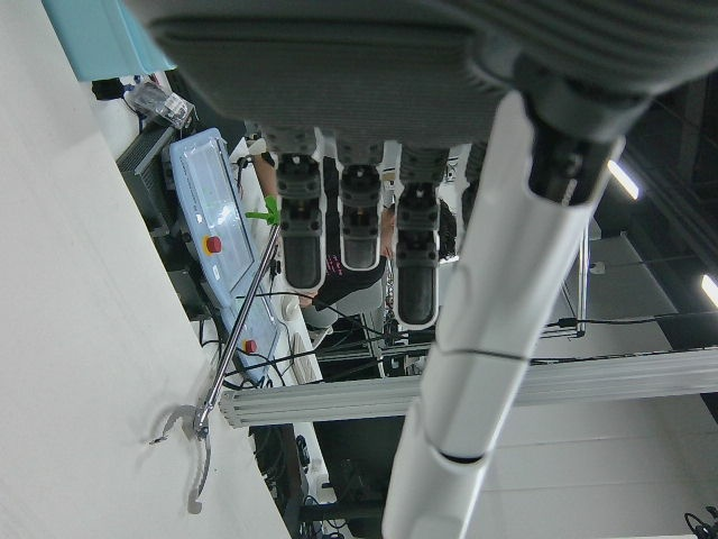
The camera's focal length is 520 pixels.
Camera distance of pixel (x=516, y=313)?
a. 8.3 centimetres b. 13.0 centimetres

a

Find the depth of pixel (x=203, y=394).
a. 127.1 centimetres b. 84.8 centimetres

b

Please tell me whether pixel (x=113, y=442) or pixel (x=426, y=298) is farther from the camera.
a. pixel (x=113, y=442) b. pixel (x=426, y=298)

a

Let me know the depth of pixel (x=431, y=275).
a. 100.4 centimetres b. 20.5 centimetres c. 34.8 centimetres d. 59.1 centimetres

b

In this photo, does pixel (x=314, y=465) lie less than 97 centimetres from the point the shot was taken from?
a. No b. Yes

a

